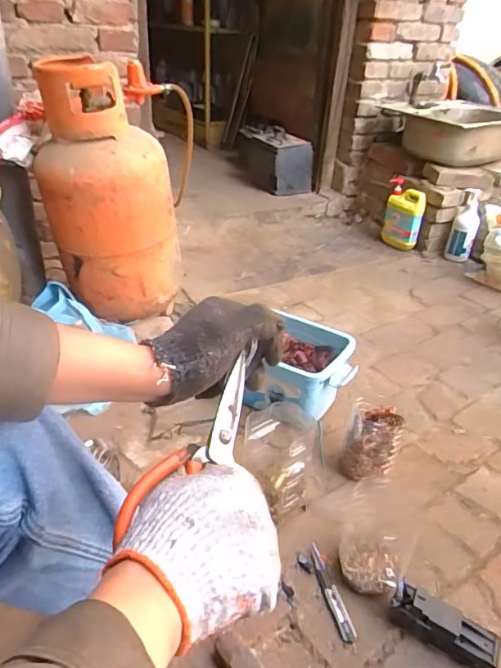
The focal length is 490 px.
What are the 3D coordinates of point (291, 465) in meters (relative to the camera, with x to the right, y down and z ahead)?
(0.063, 0.201, 0.751)

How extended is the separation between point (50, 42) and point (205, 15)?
1.313 metres

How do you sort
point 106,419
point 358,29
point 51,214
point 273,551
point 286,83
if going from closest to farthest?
point 273,551, point 106,419, point 51,214, point 358,29, point 286,83

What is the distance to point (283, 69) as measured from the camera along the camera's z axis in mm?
2117

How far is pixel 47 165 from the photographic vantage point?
3.569 ft

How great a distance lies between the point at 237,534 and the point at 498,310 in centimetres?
136.6

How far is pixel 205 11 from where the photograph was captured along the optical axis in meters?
2.313

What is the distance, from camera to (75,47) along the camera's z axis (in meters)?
1.330

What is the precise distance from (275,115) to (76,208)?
1.424 m

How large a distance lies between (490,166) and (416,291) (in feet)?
1.871

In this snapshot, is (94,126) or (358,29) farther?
(358,29)

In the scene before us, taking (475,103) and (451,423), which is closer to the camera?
(451,423)

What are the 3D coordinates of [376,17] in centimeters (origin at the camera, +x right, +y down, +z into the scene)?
(41.9, -104.9, 162.3)

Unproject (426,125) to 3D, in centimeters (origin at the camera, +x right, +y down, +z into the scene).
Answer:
(57.0, -67.7, 159.0)

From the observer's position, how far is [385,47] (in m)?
1.711

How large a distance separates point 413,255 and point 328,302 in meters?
0.457

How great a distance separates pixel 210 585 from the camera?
27.0 centimetres

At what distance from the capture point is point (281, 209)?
189.5cm

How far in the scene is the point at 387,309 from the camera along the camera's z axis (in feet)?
4.728

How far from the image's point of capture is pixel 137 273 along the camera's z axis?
118.3 cm

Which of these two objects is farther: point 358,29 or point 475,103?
point 475,103

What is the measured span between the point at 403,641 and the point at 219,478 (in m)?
0.528

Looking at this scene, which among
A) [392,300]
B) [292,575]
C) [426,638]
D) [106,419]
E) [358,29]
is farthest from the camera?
[358,29]
